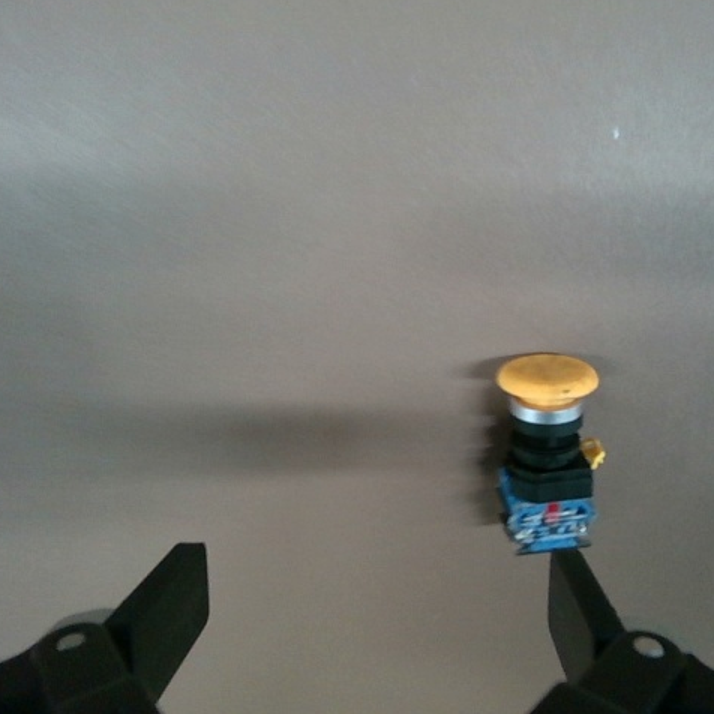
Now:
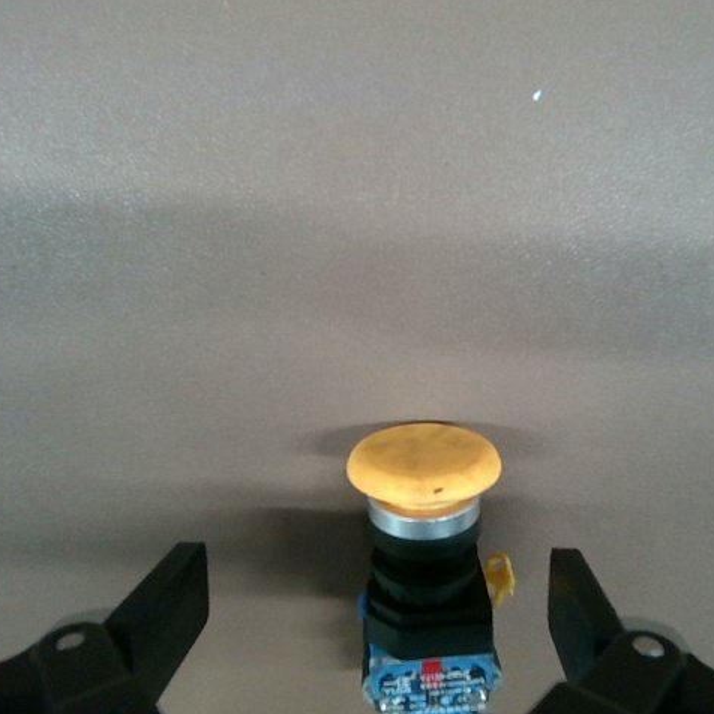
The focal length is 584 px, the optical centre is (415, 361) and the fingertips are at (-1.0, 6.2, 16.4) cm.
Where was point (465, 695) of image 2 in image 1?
[573, 526]
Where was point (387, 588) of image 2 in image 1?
[521, 457]
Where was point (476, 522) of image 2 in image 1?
[581, 415]
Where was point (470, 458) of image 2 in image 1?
[580, 373]
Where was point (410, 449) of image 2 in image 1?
[538, 369]
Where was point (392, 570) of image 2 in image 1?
[526, 446]
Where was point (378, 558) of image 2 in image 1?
[515, 440]
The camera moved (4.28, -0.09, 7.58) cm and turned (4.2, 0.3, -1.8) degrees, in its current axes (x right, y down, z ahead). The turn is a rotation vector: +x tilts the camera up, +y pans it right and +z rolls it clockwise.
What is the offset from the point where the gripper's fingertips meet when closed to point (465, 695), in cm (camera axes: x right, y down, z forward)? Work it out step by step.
Match in image 1: (573, 526)
Lens distortion: small
Corrected for the turn = (573, 526) rotated by (-4.2, -0.3, 1.8) degrees = (567, 578)
Shift in y = 578 - 695 = -117 px
Pixels from centre = 578 - 361 = 217 px
Depth = (focal length * move down - pixels from centre * move ahead) / shift = (584 * (-0.09) - 217 * 7.58) / (-117) = (-52.56 - 1644.86) / (-117) = -1697.42 / (-117) = 14.5 cm
Right of the camera = (x - centre x) * depth / focal length = (465 - 415) * 14.5 / 584 = 1.2 cm
Down from the camera = (y - centre y) * depth / focal length = (695 - 361) * 14.5 / 584 = 8.3 cm
Offset = (right, down, depth) - fingertips = (1.2, 8.3, 14.5) - (-1.0, 6.2, 16.4) = (2.2, 2.1, -1.9) cm
Is that point where the fingertips would close? no
